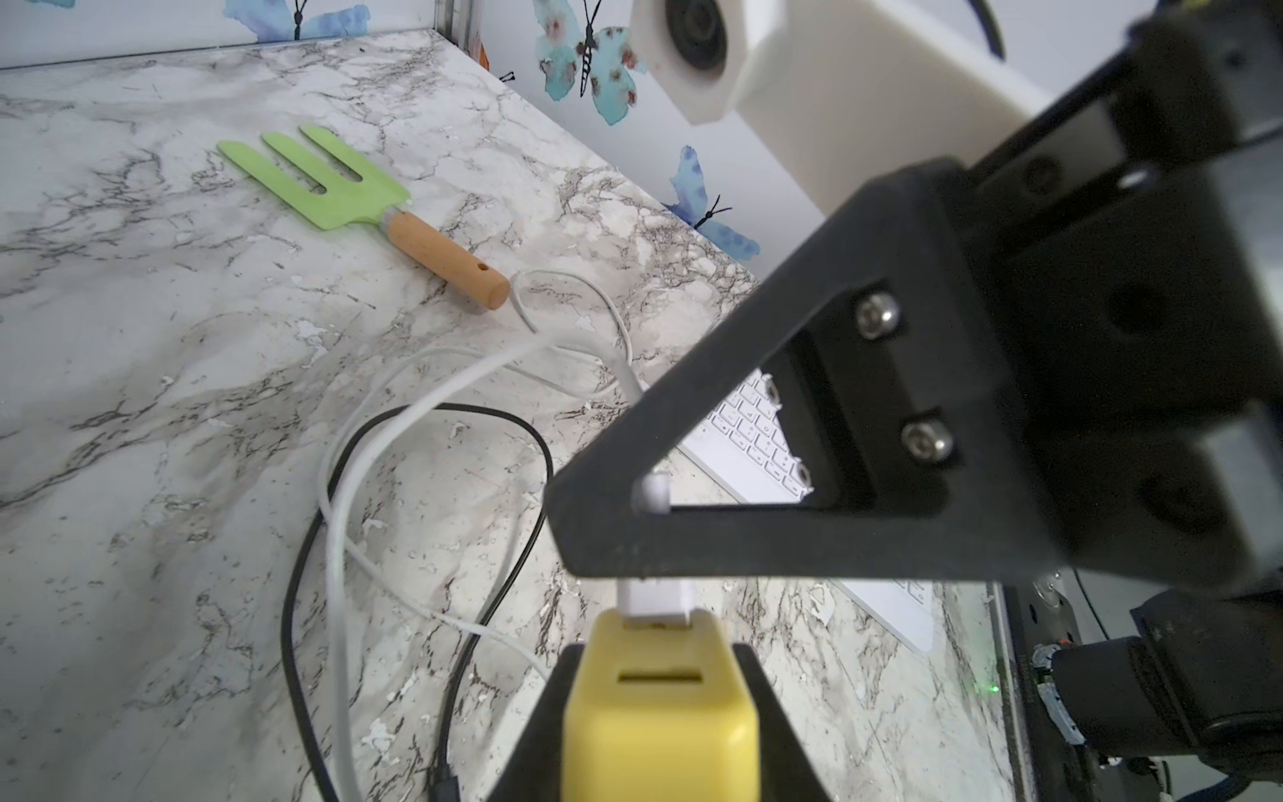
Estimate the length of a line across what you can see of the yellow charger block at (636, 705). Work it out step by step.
Actual size ≈ 2.6 cm
Endpoints: (566, 705), (754, 705)
Apparent size = 754 - 566 = 188 px
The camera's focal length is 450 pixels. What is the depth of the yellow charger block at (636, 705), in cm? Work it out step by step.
Distance from the camera = focal length * actual size / apparent size = 450 * 2.6 / 188 = 6.2 cm
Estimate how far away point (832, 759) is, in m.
0.25
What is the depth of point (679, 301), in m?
0.41
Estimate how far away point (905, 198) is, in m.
0.06
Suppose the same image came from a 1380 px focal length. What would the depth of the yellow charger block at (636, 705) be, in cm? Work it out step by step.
Distance from the camera = focal length * actual size / apparent size = 1380 * 2.6 / 188 = 19.1 cm
